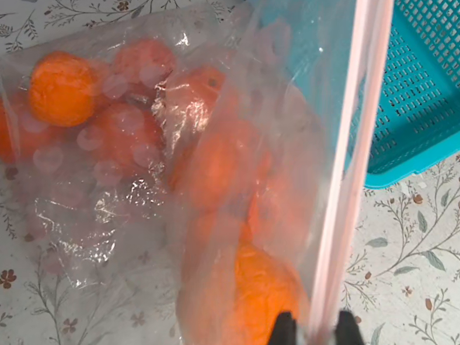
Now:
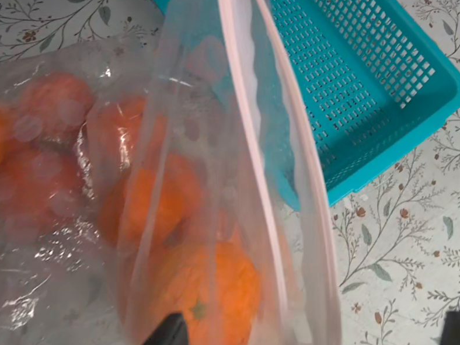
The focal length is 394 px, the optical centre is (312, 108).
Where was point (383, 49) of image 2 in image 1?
[453, 40]
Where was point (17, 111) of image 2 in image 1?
[112, 68]
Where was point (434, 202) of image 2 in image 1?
out of view
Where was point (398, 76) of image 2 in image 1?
out of view
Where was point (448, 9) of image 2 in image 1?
out of view
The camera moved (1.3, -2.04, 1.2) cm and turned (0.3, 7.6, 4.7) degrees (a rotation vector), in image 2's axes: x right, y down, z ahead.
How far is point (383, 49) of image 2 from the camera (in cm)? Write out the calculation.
Same point in image 1: (453, 40)
Lens distortion: small, but non-square pixels can throw off triangulation
Depth by eye: about 53.7 cm
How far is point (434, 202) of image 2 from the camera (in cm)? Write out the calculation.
Same point in image 1: out of view, so can't triangulate
Depth by eye: about 50.5 cm
